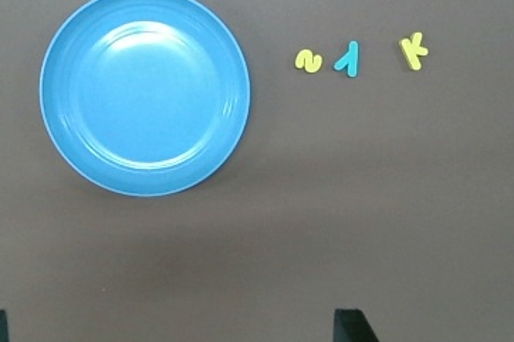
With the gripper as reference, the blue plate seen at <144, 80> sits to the left.
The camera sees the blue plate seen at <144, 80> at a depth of 533 mm.
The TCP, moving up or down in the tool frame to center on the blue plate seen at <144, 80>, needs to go 62 mm up.
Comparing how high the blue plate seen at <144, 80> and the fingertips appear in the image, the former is higher.
